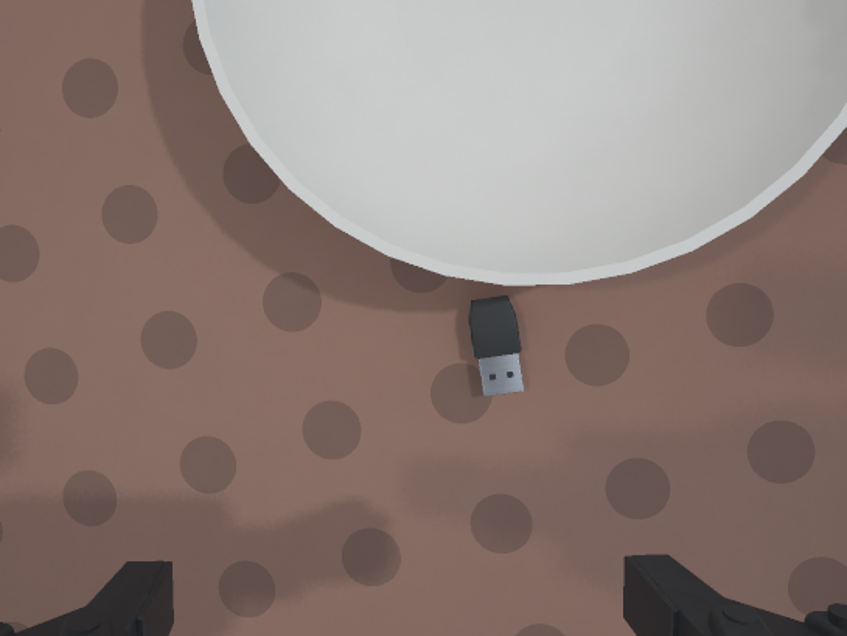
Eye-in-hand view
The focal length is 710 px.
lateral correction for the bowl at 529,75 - right
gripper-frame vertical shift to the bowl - up 11 centimetres
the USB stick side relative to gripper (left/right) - right
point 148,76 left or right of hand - left
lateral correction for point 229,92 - left
